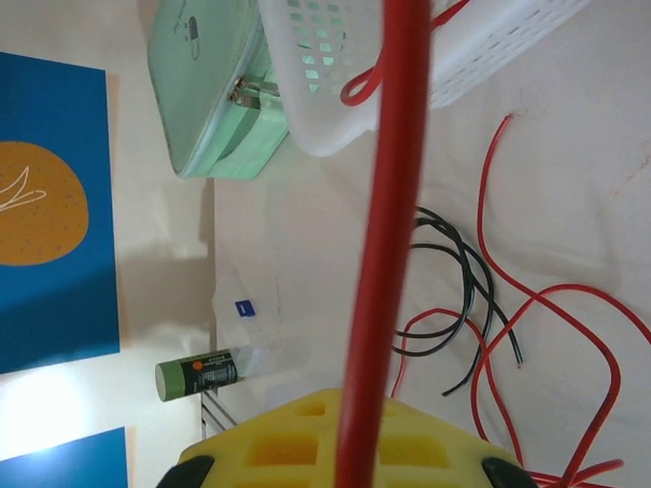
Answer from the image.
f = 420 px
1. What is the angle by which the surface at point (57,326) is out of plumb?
1°.
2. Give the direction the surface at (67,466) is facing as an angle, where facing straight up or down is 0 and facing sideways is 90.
89°.
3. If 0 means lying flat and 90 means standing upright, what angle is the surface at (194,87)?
6°.
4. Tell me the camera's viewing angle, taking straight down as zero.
55°.
